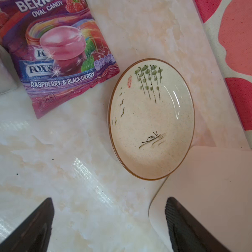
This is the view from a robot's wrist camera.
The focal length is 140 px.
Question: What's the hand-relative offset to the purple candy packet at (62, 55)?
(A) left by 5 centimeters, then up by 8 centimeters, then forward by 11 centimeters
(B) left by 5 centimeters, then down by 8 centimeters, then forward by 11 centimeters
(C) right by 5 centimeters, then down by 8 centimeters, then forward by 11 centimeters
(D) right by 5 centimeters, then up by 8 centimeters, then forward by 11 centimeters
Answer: (A)

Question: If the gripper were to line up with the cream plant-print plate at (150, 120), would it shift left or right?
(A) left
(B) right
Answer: (B)

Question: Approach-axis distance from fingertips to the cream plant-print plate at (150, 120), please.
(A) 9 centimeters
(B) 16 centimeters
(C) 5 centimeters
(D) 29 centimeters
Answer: (B)

